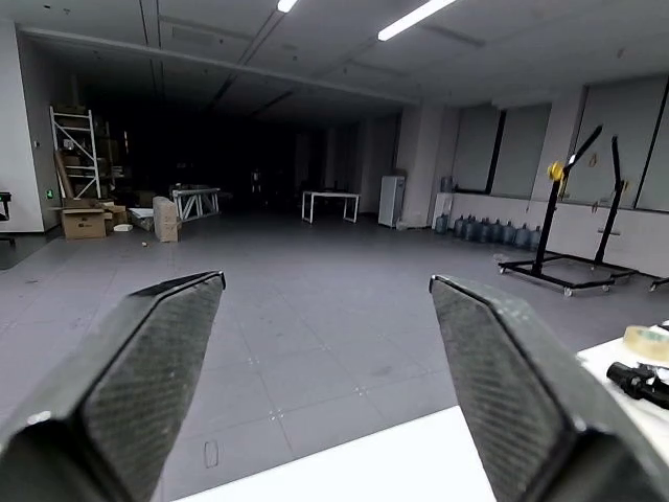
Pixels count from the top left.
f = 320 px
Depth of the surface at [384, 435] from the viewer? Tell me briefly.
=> Its depth is about 20.2 inches.
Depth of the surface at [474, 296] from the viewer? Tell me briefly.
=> Its depth is about 2.9 inches.
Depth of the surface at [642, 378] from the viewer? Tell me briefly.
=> Its depth is about 24.4 inches.
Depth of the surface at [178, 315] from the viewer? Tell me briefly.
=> Its depth is about 2.9 inches.
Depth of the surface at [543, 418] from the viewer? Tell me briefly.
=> Its depth is about 2.1 inches.
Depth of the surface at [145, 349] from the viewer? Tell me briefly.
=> Its depth is about 2.4 inches.
